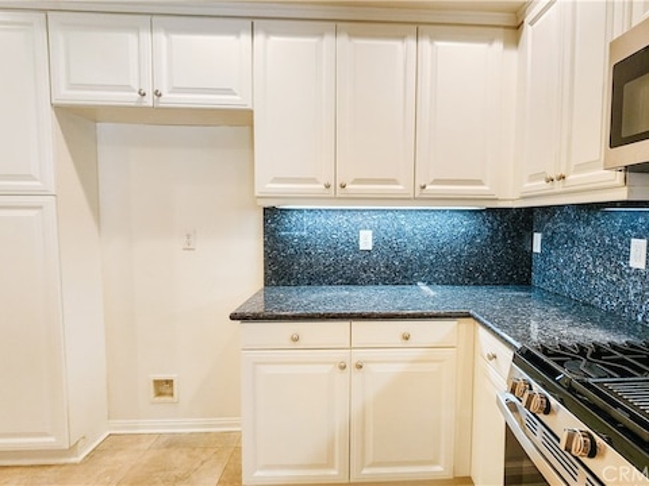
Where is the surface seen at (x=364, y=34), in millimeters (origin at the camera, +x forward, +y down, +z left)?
(1851, -964, -191)

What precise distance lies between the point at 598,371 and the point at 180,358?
2107 mm

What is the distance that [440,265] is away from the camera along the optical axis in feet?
7.22

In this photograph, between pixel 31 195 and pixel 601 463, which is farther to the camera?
pixel 31 195

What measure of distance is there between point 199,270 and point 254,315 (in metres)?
0.81

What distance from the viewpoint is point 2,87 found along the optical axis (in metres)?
1.94

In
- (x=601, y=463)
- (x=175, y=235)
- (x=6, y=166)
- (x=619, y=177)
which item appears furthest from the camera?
(x=175, y=235)

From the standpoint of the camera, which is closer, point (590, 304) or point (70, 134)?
point (590, 304)

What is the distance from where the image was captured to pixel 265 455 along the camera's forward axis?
5.68 feet

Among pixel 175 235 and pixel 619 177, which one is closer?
pixel 619 177

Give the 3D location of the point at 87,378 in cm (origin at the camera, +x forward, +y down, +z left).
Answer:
(223, 71, 122)

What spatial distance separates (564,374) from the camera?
36.2 inches

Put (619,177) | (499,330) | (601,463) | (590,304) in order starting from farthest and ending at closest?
(590,304)
(499,330)
(619,177)
(601,463)

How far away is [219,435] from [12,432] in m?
0.95

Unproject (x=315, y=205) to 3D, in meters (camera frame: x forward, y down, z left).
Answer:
(1.97, -0.18, 0.03)

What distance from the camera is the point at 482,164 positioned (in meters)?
1.88

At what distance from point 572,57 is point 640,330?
0.99 m

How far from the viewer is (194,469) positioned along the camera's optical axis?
2.07 metres

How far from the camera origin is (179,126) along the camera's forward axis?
229 centimetres

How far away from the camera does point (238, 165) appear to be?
7.49 feet

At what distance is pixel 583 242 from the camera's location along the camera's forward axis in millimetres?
1695

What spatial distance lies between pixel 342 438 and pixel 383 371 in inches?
13.2

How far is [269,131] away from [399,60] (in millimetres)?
690
